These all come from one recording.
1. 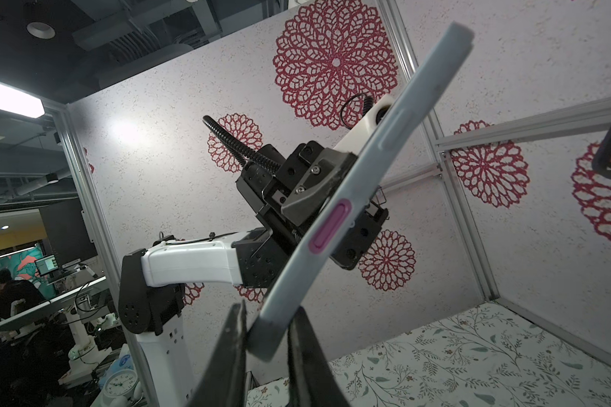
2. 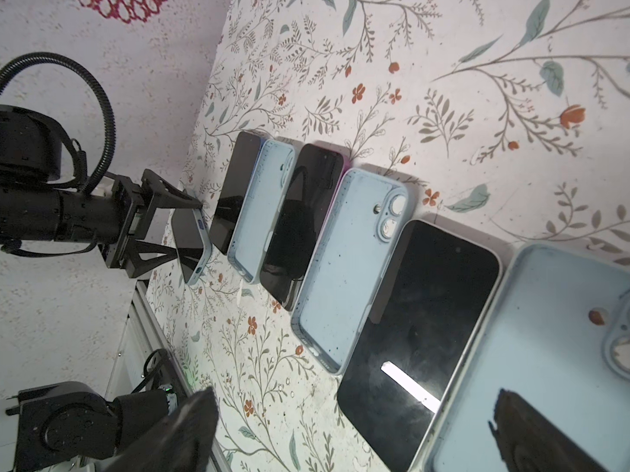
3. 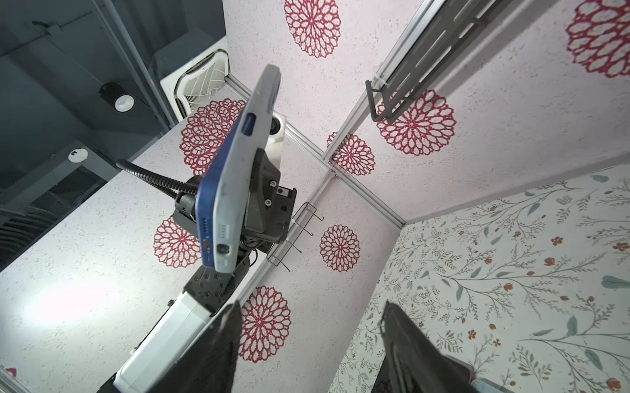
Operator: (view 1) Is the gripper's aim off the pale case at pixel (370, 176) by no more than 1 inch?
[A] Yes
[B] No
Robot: B
